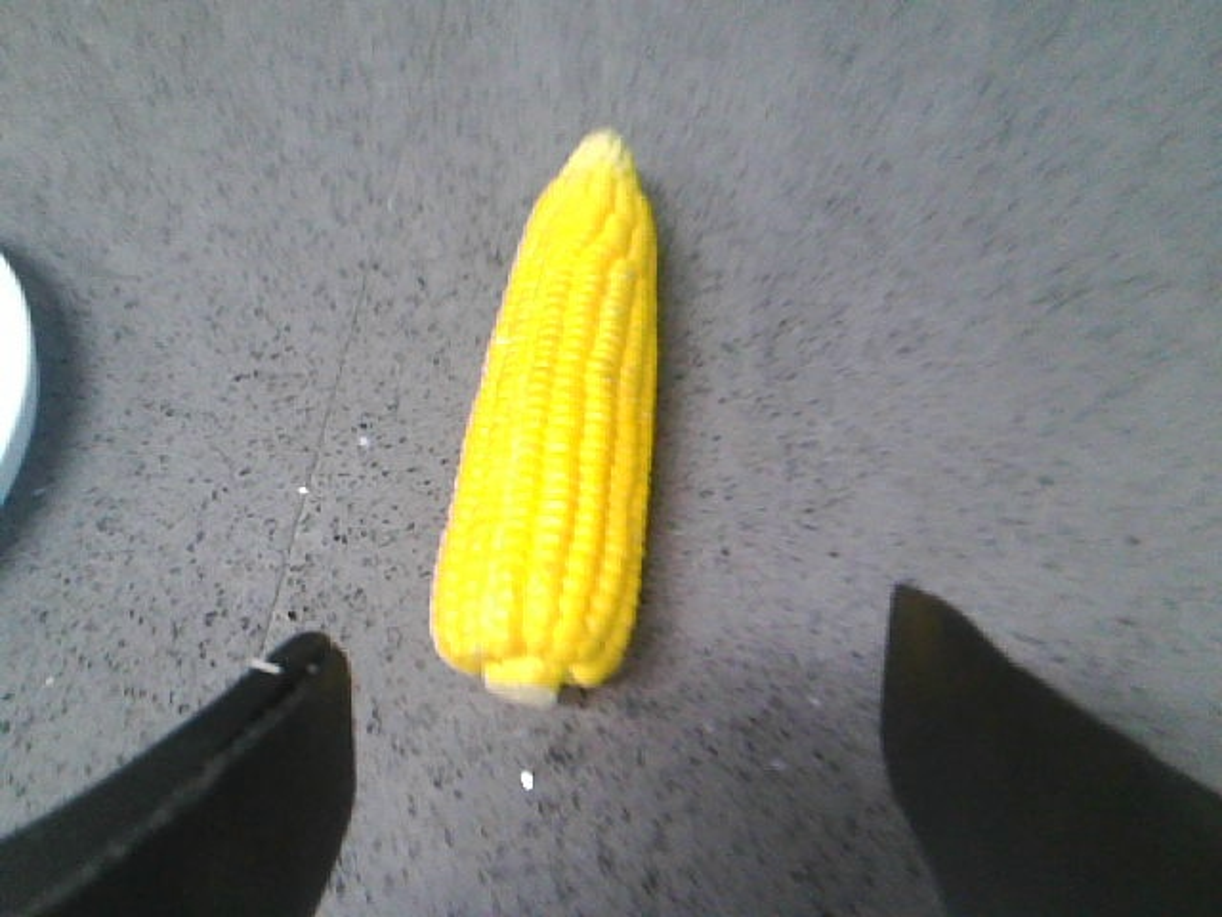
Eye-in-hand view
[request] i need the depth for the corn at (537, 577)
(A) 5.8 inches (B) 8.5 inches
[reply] B
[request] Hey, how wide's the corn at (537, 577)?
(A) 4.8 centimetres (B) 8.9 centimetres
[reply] A
